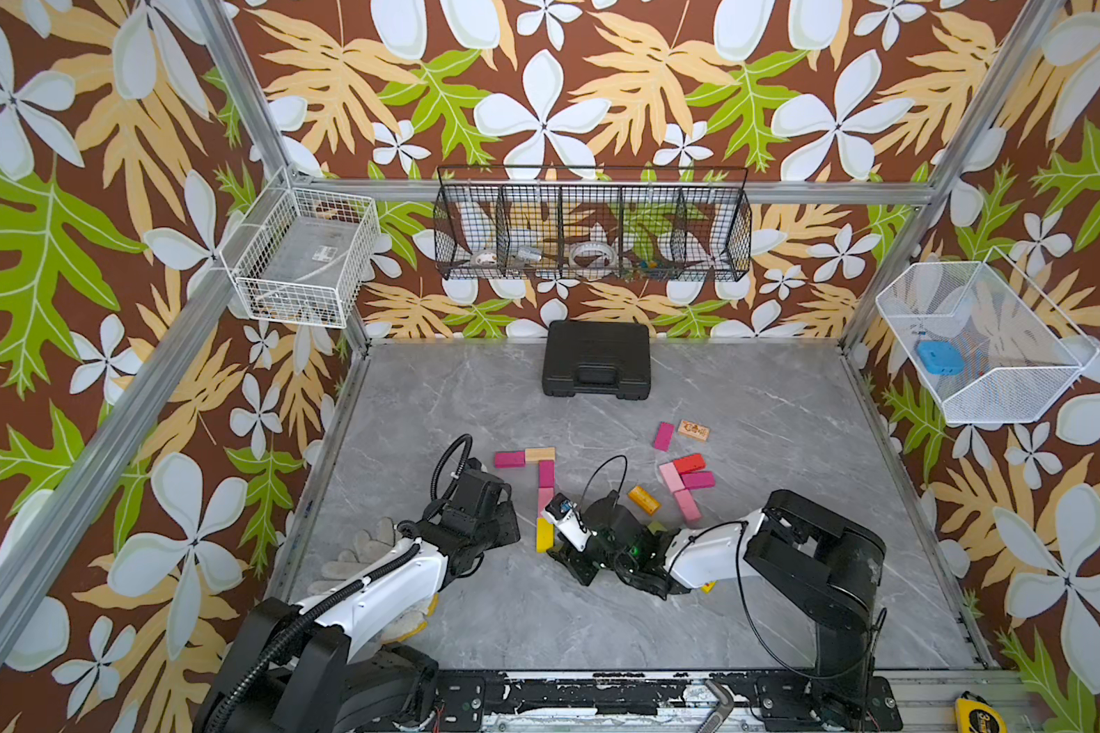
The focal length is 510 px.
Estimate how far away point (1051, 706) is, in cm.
72.3
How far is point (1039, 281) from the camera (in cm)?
73.8
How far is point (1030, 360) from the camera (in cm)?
75.7
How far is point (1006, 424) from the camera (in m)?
0.796
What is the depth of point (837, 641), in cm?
56.0
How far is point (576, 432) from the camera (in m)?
1.070
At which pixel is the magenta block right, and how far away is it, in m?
(690, 479), 1.026 m
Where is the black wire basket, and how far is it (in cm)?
(525, 221), 100.8 cm
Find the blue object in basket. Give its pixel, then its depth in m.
(936, 358), 0.837 m
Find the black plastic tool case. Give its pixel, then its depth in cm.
(626, 346), 116.9 cm
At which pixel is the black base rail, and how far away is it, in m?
(461, 702), 0.754 m
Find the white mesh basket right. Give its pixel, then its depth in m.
(990, 347), 0.830 m
